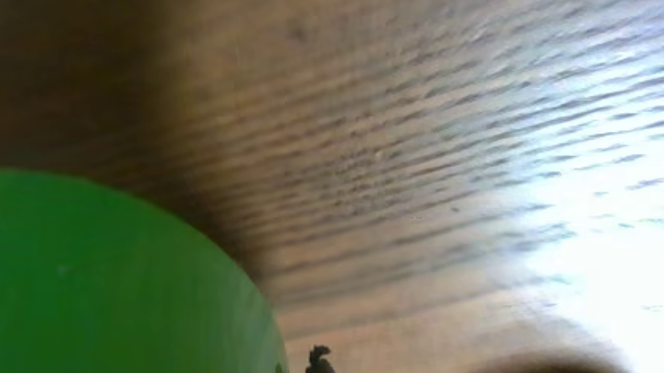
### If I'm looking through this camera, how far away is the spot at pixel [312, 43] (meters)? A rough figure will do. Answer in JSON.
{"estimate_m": 0.08}

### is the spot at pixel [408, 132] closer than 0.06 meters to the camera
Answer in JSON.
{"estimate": false}

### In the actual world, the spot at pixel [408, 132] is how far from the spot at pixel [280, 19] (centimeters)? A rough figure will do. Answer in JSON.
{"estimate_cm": 3}

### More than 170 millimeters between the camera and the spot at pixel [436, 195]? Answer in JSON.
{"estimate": false}

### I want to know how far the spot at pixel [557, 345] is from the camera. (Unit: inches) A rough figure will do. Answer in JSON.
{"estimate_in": 5}

